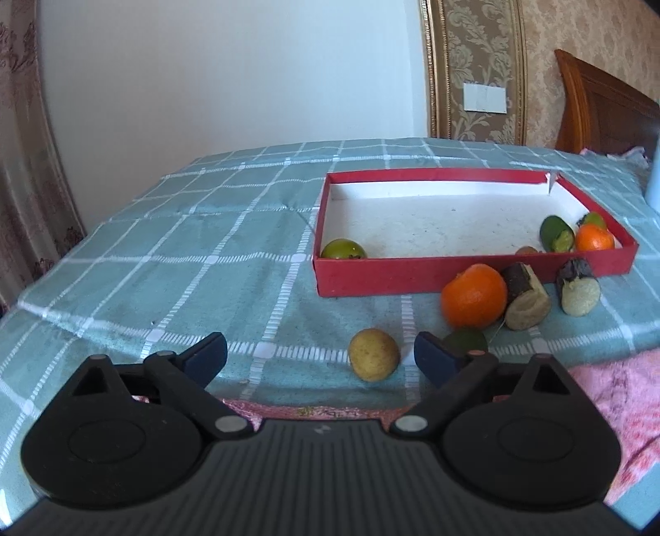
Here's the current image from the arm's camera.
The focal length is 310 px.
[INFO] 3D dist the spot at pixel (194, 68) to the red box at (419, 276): 86.9 centimetres
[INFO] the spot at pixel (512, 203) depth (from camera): 32.0 centimetres
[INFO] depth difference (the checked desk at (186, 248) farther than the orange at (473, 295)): 14.9 centimetres
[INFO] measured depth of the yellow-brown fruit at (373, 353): 14.7 centimetres
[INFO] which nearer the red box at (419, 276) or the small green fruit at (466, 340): the small green fruit
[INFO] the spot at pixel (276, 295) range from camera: 23.0 centimetres
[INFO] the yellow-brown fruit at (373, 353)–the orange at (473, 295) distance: 6.9 centimetres
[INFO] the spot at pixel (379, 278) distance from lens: 20.6 centimetres
